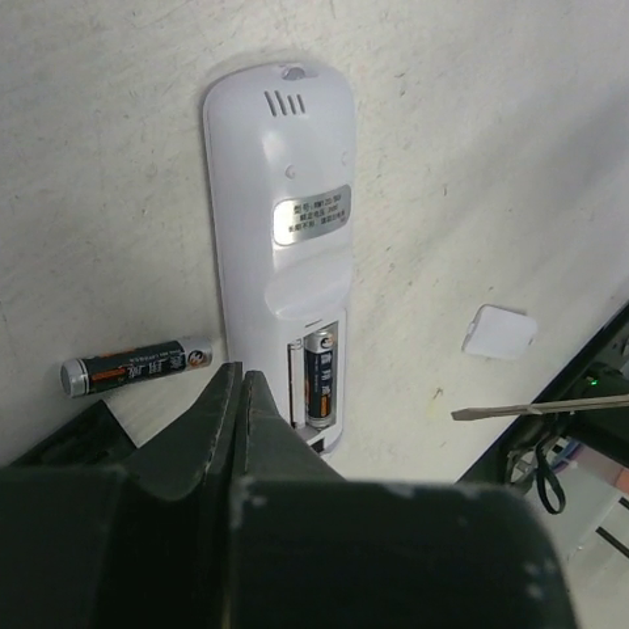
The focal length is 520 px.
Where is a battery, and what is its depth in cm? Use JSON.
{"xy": [84, 376], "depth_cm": 13.4}
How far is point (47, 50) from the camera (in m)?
0.105
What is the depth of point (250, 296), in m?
0.142
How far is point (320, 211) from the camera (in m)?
0.140
